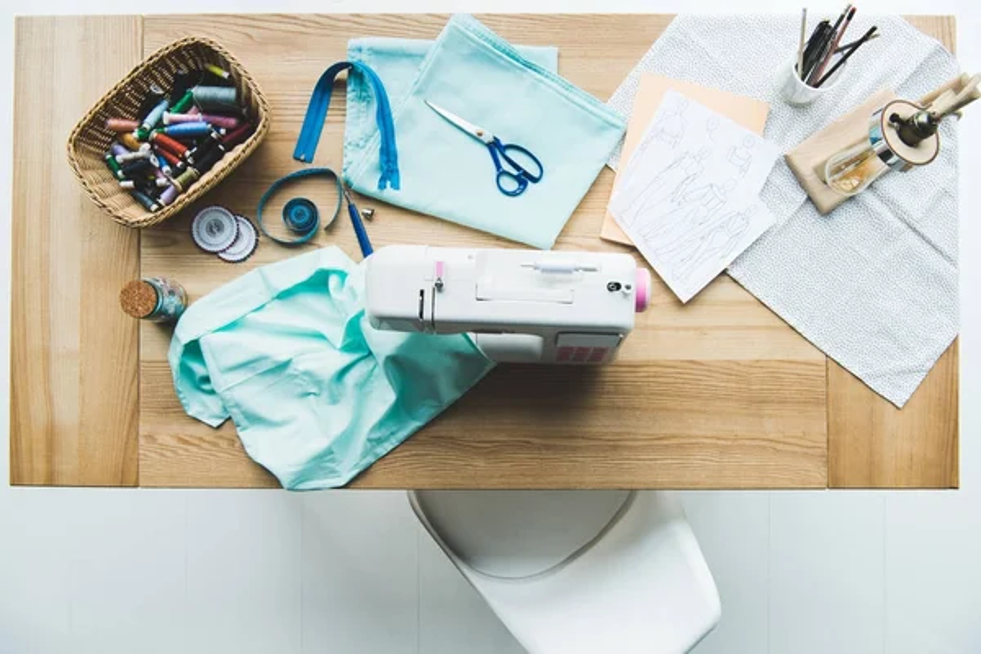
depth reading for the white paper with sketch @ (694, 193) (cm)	133
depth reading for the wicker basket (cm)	129
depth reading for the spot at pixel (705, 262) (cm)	131
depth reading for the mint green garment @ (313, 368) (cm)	128
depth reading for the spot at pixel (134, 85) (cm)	128
